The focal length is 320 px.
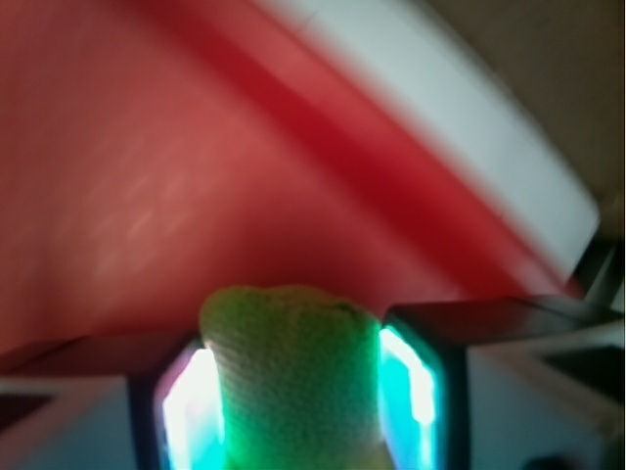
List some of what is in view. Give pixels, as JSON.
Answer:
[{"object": "green animal", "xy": [292, 376]}, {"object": "red tray floor", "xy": [147, 196]}]

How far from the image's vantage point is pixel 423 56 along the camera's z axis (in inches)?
3.45
